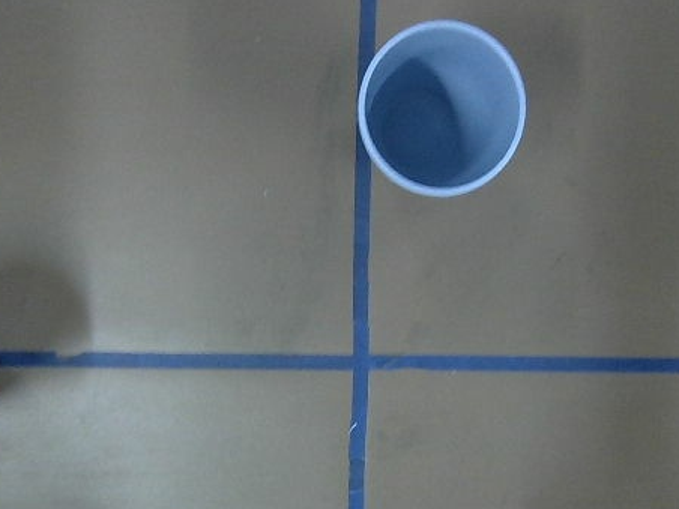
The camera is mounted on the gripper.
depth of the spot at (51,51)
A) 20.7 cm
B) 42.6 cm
B) 42.6 cm
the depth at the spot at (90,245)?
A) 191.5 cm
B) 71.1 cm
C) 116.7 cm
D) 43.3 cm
D) 43.3 cm
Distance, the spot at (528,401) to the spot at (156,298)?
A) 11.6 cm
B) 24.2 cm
B) 24.2 cm
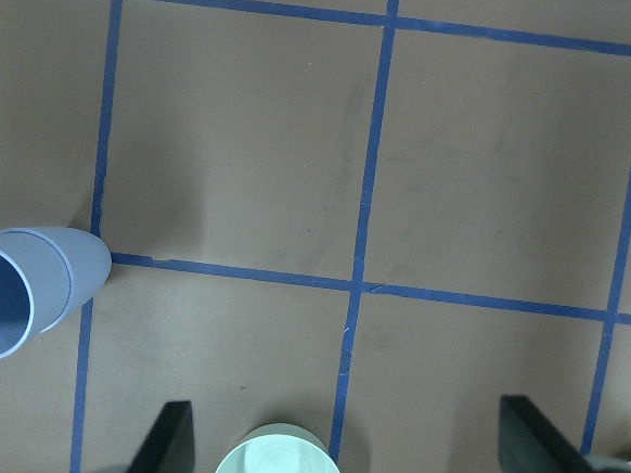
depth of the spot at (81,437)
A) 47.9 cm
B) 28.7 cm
A) 47.9 cm
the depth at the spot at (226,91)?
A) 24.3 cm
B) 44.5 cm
B) 44.5 cm
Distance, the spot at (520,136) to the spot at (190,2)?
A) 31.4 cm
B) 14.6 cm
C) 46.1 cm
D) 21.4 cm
A) 31.4 cm
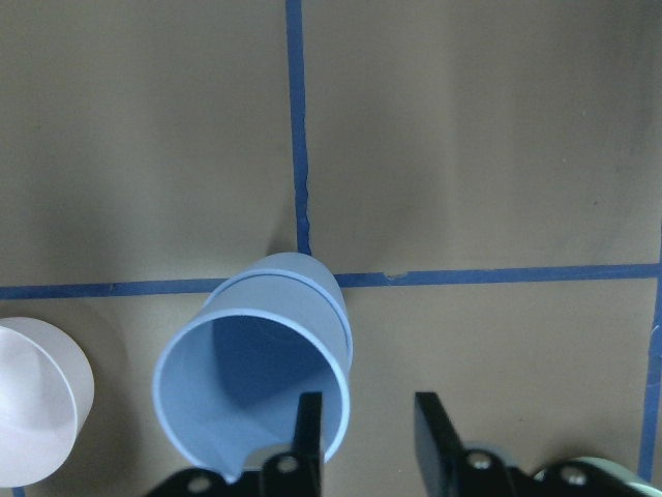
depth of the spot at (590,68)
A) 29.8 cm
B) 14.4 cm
A) 29.8 cm
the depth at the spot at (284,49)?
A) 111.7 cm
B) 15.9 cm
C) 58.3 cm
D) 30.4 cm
D) 30.4 cm
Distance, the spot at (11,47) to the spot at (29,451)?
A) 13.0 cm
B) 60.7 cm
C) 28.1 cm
C) 28.1 cm
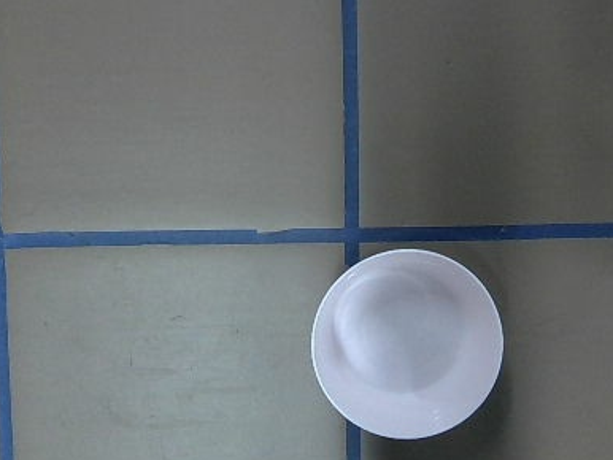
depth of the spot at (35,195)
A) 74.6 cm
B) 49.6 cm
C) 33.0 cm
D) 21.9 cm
B) 49.6 cm
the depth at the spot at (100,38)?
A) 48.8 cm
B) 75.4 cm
A) 48.8 cm
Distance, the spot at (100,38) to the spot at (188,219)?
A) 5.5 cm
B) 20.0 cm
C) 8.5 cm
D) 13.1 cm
D) 13.1 cm
